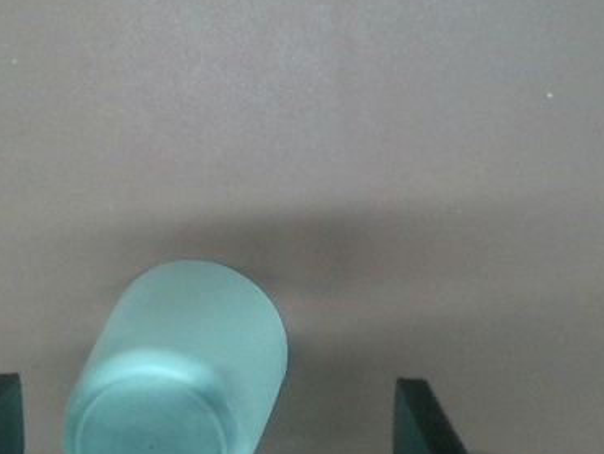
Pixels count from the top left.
In the photo, the mint-green plastic cup @ column 177, row 389 is found to the left of the gripper.
From where the picture was taken, the mint-green plastic cup @ column 177, row 389 is about 0.17 m away.
